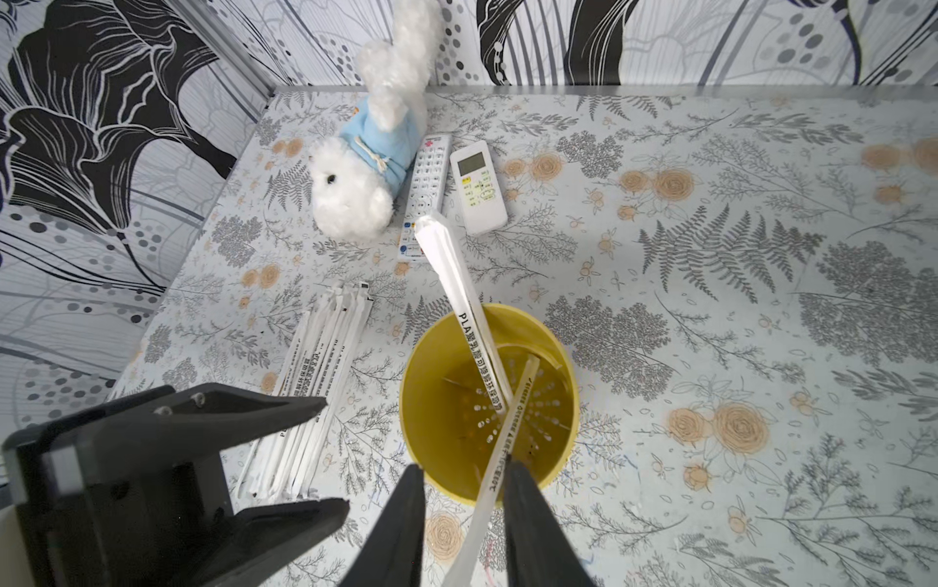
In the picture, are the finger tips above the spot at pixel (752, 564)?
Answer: yes
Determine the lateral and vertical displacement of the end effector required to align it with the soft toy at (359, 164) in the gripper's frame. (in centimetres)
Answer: left by 13.2 centimetres; up by 4.0 centimetres
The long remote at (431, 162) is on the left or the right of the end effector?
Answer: left
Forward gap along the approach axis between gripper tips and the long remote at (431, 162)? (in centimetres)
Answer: 42.1 centimetres
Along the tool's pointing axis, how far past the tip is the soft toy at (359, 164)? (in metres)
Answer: 0.363 metres
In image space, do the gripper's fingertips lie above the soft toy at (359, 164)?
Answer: no
